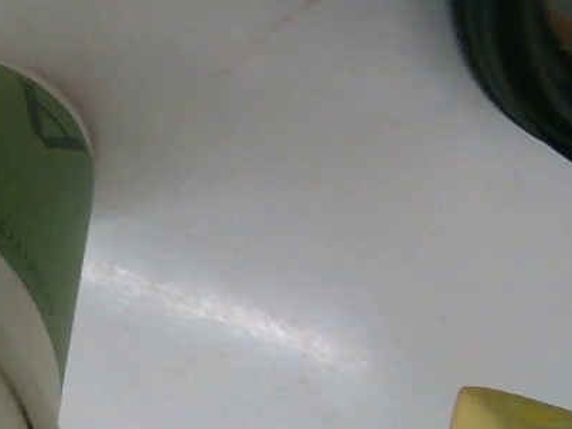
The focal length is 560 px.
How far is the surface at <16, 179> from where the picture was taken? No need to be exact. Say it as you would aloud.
Ten centimetres.
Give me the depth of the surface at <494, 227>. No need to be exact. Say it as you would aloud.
Seventeen centimetres.
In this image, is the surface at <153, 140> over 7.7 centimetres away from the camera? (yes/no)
Yes.
